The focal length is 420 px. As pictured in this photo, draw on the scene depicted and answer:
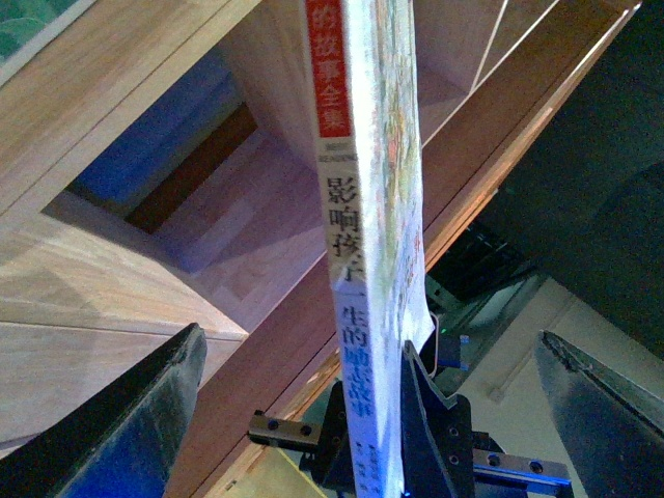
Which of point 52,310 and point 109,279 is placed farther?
point 109,279

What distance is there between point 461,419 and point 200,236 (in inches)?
27.93

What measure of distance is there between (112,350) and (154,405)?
0.364 meters

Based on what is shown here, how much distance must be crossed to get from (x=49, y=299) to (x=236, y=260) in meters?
0.506

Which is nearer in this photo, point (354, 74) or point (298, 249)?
point (354, 74)

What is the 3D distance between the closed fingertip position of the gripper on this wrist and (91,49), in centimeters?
21.3

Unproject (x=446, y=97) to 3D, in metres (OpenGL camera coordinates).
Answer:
(0.237, 0.326, -0.852)

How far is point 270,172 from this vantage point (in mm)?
826

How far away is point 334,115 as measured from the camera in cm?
7.6

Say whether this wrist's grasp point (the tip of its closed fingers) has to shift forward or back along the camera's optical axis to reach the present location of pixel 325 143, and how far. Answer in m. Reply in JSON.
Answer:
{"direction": "back", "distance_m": 0.024}

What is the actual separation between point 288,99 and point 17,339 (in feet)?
1.480

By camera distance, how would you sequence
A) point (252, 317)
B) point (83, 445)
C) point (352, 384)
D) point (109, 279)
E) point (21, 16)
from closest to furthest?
1. point (83, 445)
2. point (352, 384)
3. point (21, 16)
4. point (109, 279)
5. point (252, 317)

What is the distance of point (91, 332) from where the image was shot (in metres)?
0.343

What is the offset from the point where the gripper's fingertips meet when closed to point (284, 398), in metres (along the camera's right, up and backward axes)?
(-0.109, -0.285, -0.778)

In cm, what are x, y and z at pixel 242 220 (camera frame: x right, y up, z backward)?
(-17.5, 6.7, -81.2)

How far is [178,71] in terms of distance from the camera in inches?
9.12

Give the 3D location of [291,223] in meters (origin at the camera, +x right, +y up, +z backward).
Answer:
(-0.078, 0.060, -0.791)

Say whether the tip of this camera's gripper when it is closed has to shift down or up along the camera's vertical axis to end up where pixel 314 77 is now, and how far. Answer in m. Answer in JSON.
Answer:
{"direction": "up", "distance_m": 0.053}

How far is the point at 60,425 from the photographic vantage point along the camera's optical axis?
0.067 metres

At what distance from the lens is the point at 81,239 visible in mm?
461

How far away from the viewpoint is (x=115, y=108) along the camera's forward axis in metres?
0.218

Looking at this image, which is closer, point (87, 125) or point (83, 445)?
point (83, 445)

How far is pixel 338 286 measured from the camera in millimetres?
89

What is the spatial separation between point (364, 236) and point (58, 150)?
0.660 feet

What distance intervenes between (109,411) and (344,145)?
6.2 cm

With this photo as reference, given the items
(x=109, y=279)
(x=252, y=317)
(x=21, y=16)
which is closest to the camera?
(x=21, y=16)

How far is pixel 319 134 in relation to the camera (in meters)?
0.077
